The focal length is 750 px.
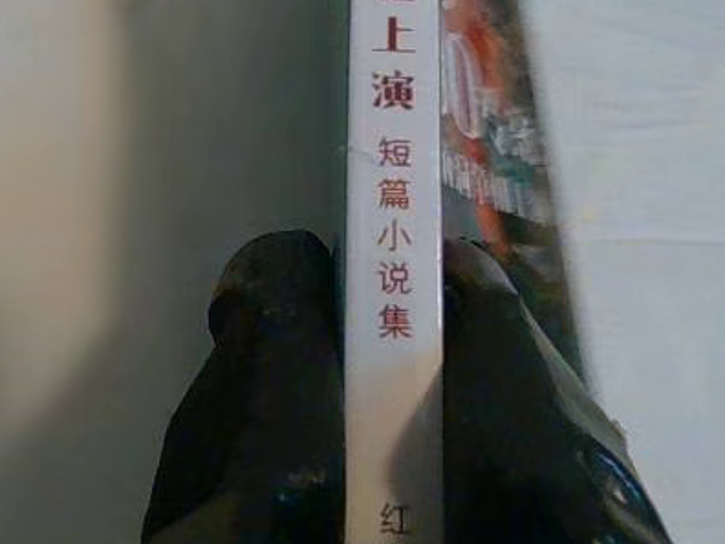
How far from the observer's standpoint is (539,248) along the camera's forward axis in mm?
170

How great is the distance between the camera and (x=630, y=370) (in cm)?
20.1

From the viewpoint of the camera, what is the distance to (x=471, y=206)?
14.8 centimetres

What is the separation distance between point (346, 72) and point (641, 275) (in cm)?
15.8

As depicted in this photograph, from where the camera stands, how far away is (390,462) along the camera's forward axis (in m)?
0.07

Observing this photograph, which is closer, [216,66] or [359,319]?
[359,319]

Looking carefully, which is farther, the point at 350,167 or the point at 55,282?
the point at 55,282

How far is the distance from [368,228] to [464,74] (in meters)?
0.10

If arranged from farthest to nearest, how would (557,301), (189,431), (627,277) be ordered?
(627,277) → (557,301) → (189,431)

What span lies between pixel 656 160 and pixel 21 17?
18.7 centimetres

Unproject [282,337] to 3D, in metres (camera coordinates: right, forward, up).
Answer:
(-0.007, 0.070, -0.006)

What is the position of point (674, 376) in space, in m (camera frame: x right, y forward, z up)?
(0.084, 0.211, -0.028)

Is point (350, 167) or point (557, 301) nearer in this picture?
point (350, 167)

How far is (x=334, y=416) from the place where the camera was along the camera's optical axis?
0.06 metres

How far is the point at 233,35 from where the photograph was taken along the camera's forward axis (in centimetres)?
14.9

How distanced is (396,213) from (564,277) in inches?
4.43

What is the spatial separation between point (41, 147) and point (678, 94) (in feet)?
0.69

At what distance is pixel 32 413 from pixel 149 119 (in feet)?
0.18

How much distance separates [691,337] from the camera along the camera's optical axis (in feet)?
0.72

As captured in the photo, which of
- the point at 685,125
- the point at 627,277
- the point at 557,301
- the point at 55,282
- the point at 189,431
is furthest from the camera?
the point at 685,125

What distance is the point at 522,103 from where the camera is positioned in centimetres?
18.1

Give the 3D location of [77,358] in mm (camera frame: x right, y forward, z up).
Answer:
(-45, 116, -14)

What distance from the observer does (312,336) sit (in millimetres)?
71
